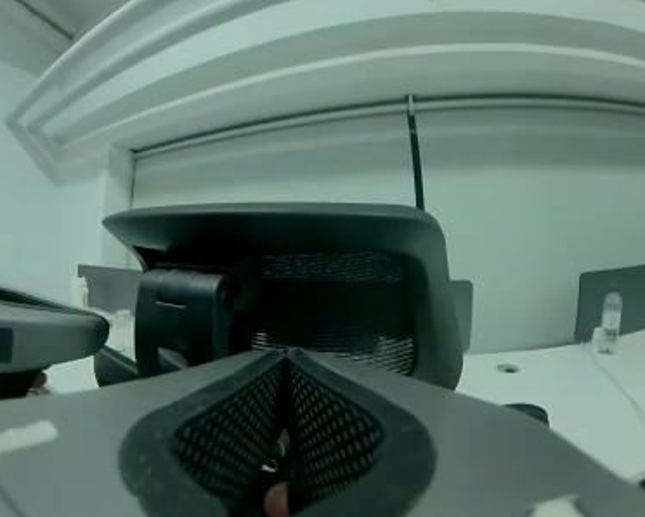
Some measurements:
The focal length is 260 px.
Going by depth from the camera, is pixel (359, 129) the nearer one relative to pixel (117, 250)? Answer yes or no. Yes.
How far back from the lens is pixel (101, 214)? Roughly 1.25 meters.
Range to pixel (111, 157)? Roughly 1.25 meters.
